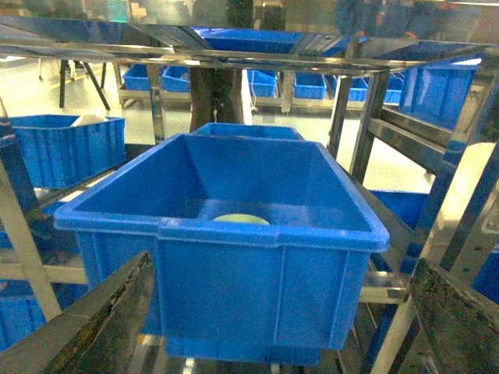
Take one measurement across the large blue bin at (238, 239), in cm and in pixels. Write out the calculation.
Physical size ≈ 33.3 cm
Endpoints: (60, 228), (385, 249)
Apparent size = sqrt((385 - 60)^2 + (249 - 228)^2) = 326 px
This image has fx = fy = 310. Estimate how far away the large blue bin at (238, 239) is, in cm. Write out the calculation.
Depth = focal length * physical size / apparent size = 310 * 33.3 / 326 = 31.7 cm
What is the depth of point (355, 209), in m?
0.385
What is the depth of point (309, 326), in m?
0.361
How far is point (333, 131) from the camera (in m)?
1.218
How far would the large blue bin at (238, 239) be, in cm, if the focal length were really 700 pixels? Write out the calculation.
Depth = focal length * physical size / apparent size = 700 * 33.3 / 326 = 71.5 cm
